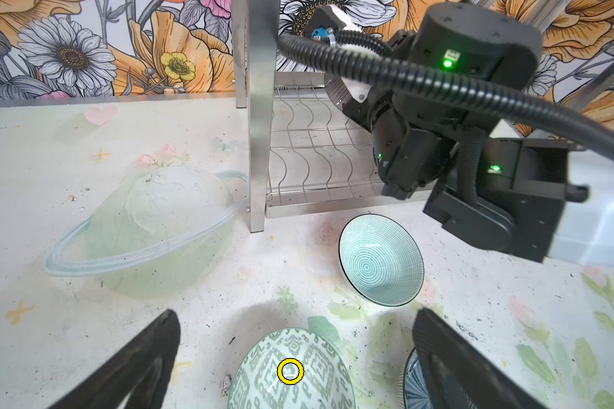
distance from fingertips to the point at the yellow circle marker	22.9 cm.
